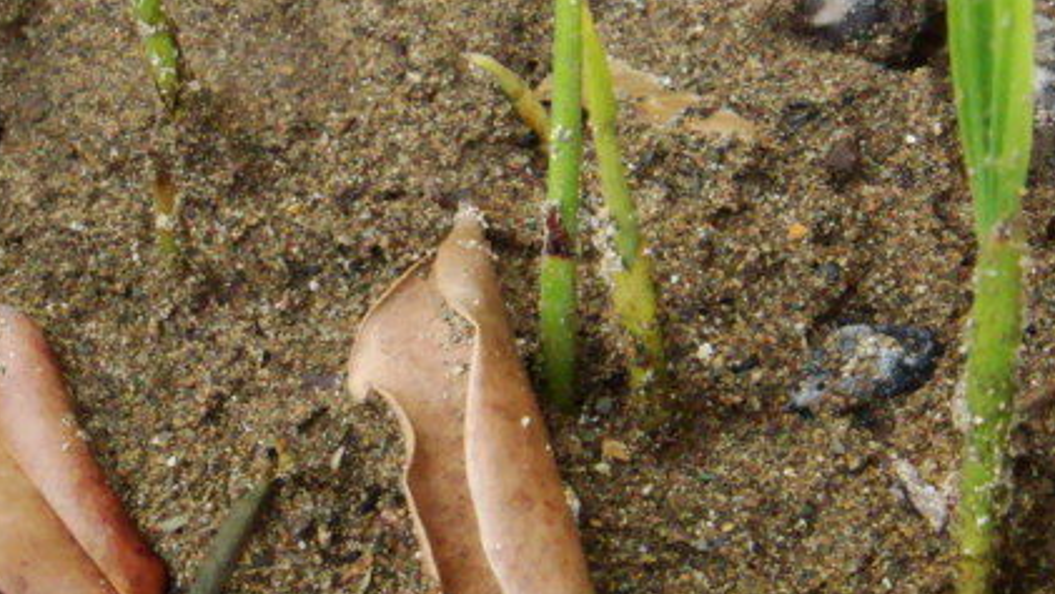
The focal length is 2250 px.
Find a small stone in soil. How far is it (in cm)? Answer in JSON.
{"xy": [865, 367], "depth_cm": 26.2}
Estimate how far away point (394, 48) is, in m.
0.302
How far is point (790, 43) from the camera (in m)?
0.296
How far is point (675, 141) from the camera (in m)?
0.282
